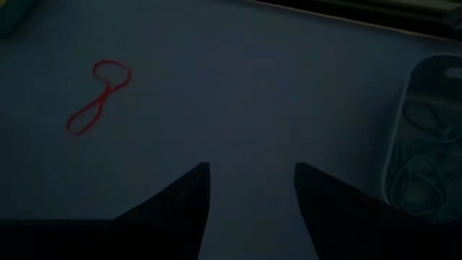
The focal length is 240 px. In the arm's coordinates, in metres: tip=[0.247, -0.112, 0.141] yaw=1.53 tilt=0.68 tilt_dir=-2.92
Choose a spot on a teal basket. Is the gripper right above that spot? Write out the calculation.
Teal basket: at (426, 144)
Where the gripper would land: (271, 190)
Error right in the picture ~ 0.157 m
Error up in the picture ~ 0.043 m
Picture right, in the arm's axes = (cos(yaw), sin(yaw)) = (cos(1.53), sin(1.53)) = (0.041, 0.999)
Picture up, in the arm's axes = (-sin(yaw), cos(yaw)) = (-0.999, 0.041)
Move = error right * picture right + error up * picture up = 0.157 * (0.041, 0.999) + 0.043 * (-0.999, 0.041) = (-0.037, 0.159) m
Target = tip + move = (0.247, -0.112) + (-0.037, 0.159) = (0.210, 0.047) m
Length of the move = sqrt((-0.037)**2 + 0.159**2) = 0.163 m
Lined up (within 0.02 m)? 0.163 >= 0.02, so no
